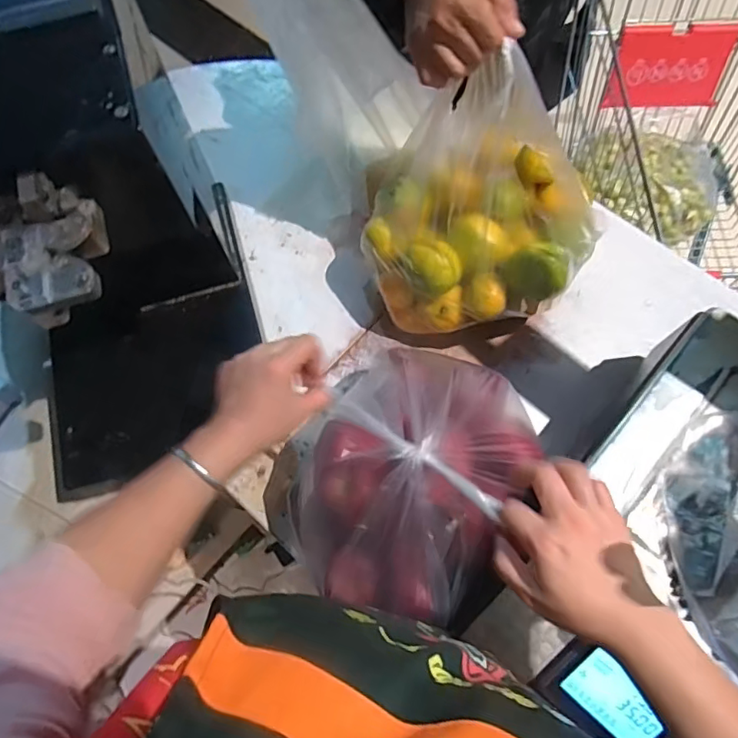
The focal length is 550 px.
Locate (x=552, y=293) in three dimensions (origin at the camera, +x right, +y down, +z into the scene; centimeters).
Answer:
(20.0, -8.3, 60.0)

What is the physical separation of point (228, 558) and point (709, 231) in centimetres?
129.0

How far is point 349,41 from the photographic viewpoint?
550 millimetres

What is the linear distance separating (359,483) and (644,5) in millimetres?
1034

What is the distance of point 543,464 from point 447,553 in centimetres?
14.0

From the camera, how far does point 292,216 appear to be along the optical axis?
30.89 inches

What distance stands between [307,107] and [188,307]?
0.892ft

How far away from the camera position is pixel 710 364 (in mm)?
523

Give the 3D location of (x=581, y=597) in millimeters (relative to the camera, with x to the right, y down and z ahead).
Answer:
(145, 156, 376)

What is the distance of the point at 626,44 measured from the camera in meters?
1.049

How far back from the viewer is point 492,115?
505mm

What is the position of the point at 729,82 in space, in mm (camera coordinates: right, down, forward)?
(723, -573, 1102)

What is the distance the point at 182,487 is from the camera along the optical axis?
441mm

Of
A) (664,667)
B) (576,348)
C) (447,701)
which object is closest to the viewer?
(447,701)

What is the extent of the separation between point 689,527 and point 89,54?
588 mm

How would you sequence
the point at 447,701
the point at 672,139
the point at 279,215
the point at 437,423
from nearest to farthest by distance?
the point at 447,701, the point at 437,423, the point at 279,215, the point at 672,139

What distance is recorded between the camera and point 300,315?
72.6 centimetres

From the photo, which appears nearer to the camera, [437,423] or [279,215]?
[437,423]

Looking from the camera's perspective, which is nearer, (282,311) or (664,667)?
(664,667)

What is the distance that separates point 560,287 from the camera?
0.587 meters

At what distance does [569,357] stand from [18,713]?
0.627 metres

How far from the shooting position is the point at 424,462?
48.0 centimetres

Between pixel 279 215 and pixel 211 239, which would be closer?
pixel 211 239
